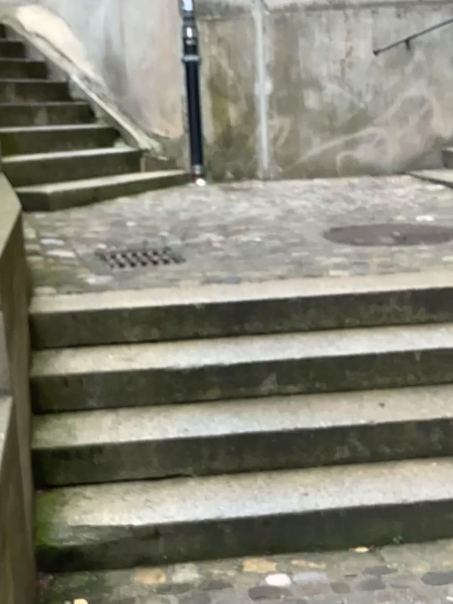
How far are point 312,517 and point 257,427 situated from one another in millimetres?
414

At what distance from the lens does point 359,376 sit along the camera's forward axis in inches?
131

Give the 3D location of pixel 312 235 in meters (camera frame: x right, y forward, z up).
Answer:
(0.43, 4.53, 0.33)

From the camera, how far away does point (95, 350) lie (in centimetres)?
339

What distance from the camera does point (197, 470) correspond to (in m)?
2.98

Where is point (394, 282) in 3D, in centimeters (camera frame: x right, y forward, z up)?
(69, 374, 8)

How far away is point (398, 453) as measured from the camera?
3.05 m

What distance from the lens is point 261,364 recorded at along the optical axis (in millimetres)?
3367

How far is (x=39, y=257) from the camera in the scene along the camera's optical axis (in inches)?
171

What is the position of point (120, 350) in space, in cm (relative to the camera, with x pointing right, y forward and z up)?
(-39, 339, -18)

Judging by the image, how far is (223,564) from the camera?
2.72 m

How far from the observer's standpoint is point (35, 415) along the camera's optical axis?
3.16m

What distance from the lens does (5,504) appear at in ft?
6.45

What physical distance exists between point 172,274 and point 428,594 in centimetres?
192
